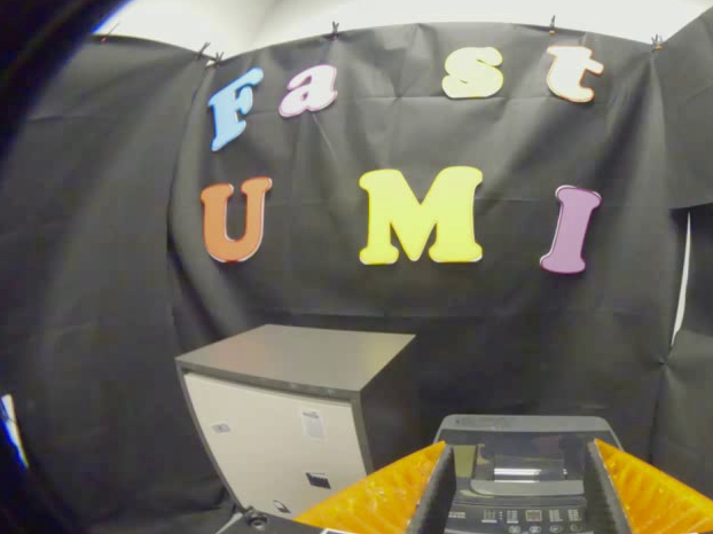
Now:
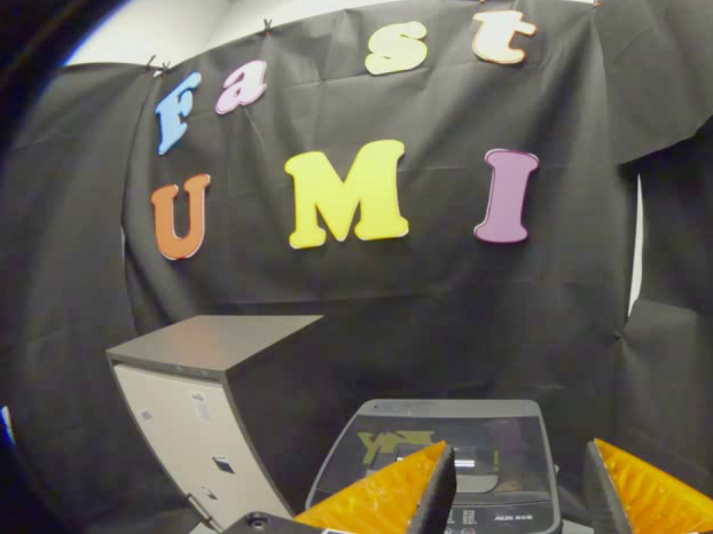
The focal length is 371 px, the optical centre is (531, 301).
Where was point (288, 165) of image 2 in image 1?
[362, 180]
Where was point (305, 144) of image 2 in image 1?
[380, 160]
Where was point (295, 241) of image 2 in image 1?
[365, 256]
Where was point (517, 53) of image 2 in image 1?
[587, 92]
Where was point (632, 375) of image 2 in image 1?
[672, 396]
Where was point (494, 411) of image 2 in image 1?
[568, 426]
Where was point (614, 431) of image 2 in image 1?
[653, 445]
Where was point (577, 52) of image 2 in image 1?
[638, 93]
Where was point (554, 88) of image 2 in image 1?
[618, 129]
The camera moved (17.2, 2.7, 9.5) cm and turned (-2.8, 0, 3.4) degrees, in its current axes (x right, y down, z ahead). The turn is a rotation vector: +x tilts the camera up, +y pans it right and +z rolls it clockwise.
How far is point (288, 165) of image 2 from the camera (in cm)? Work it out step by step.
In image 1: (362, 180)
Lens distortion: too large to triangulate
Estimated depth ~ 82.1 cm
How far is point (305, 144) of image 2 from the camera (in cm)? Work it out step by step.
In image 1: (380, 160)
Lens distortion: too large to triangulate
Estimated depth ~ 82.2 cm
